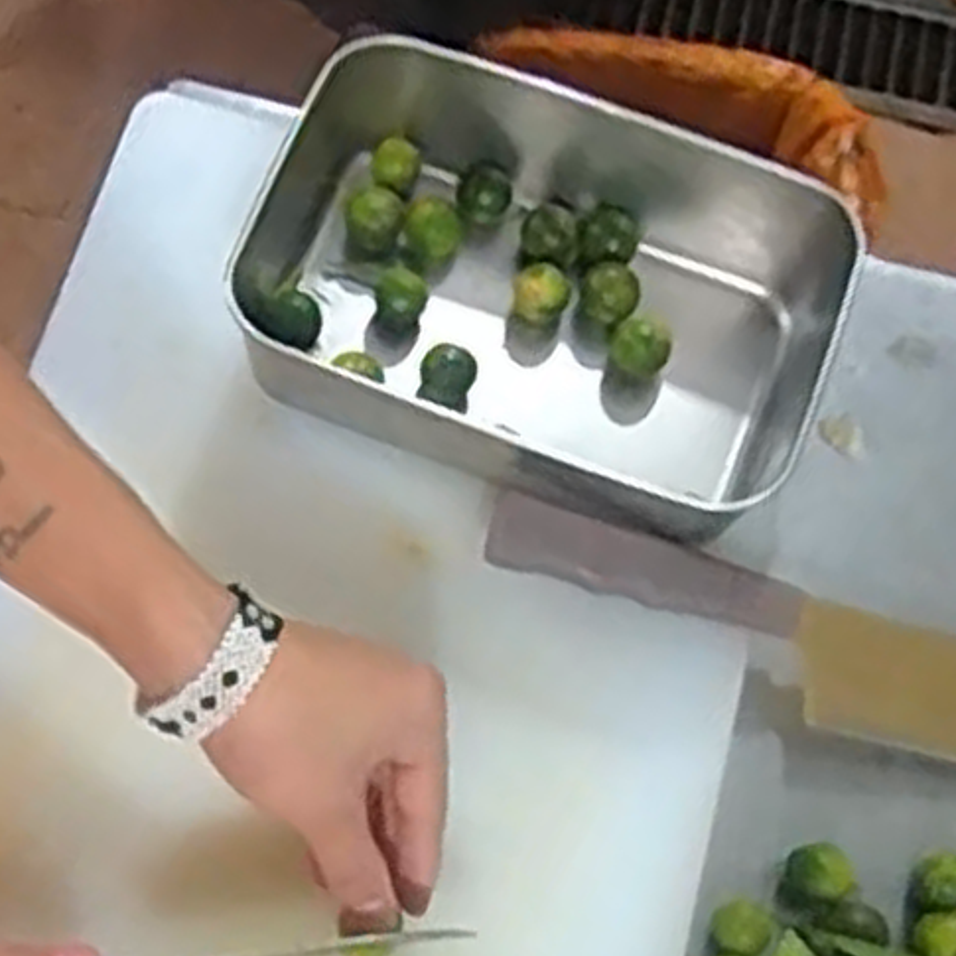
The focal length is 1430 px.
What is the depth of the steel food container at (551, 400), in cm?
57.3
